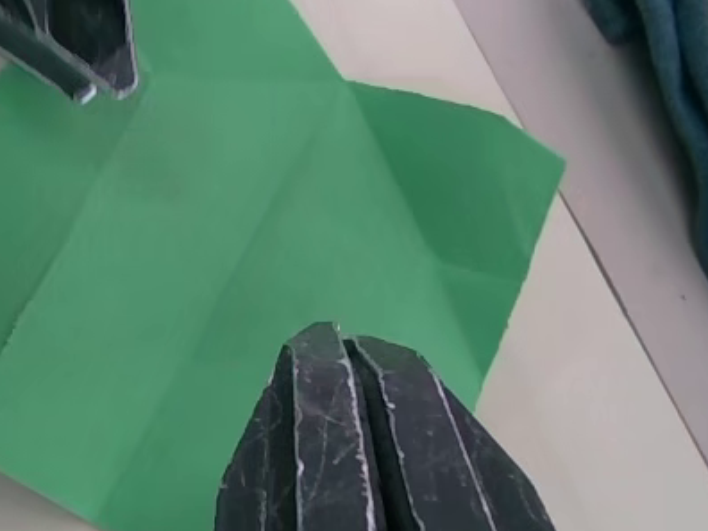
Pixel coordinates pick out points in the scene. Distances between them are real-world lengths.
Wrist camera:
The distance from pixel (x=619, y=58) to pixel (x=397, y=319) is 8.0 in.
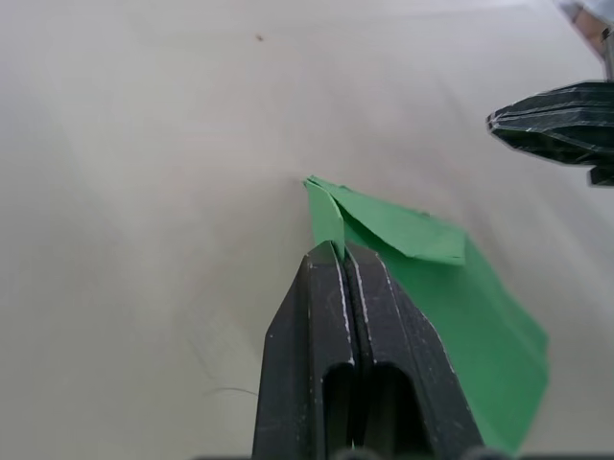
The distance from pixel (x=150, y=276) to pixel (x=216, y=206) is 1.6 in.
